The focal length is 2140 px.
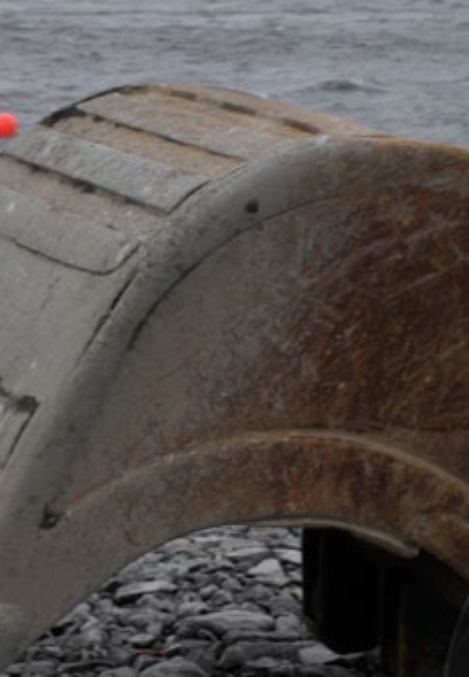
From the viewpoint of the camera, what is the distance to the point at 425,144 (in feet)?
14.8

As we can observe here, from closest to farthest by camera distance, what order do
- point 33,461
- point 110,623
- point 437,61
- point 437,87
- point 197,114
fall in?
1. point 33,461
2. point 197,114
3. point 110,623
4. point 437,87
5. point 437,61

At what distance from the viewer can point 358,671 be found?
5.66 metres

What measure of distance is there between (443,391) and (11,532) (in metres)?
0.98

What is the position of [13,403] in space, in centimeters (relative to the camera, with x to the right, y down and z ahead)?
(-47, 14, 451)

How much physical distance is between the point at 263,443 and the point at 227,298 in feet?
1.04

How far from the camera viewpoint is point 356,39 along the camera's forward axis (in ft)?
206

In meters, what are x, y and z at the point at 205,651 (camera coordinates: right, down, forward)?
(-0.08, 0.87, 5.90)

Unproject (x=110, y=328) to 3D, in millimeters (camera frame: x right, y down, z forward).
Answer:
(-250, -20, 4306)

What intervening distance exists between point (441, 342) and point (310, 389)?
31 cm

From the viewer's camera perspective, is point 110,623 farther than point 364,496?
Yes

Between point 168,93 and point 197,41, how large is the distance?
57510 millimetres

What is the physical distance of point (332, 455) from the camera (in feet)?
14.8

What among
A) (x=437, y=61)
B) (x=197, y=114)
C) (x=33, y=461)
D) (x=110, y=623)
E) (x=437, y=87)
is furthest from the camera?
(x=437, y=61)

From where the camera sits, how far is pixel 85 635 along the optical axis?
608 cm

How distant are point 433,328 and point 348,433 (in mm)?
290

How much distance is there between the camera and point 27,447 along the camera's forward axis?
4.34 m

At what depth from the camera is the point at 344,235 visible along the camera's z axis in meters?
4.46

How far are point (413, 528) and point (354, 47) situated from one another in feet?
180

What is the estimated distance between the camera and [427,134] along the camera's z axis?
31409 millimetres

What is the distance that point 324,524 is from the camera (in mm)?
4538

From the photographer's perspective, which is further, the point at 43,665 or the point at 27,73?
the point at 27,73

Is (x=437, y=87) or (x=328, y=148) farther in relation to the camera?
(x=437, y=87)
